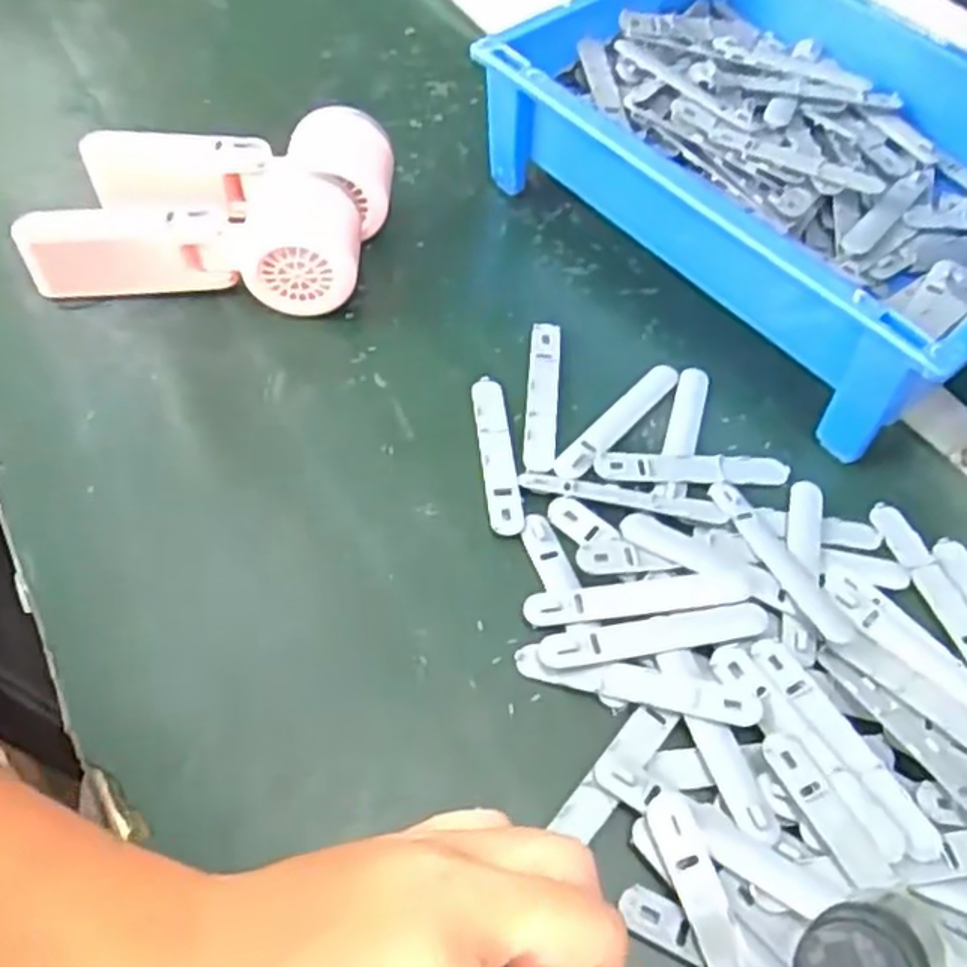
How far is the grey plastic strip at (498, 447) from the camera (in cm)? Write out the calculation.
Endpoints: (486, 376), (509, 537)
Actual span ≈ 7.7 cm
Apparent span = √((509 − 486)² + (537 − 376)²) = 163 px
Focal length ≈ 910 px
Depth = focal length × actual span ÷ apparent span = 910 × 7.7 ÷ 163 = 43.0 cm
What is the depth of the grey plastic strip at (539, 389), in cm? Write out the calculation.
Endpoints: (547, 323), (538, 473)
Actual span ≈ 7.5 cm
Apparent span = √((547 − 538)² + (473 − 323)²) = 150 px
Depth = focal length × actual span ÷ apparent span = 910 × 7.5 ÷ 150 = 45.5 cm
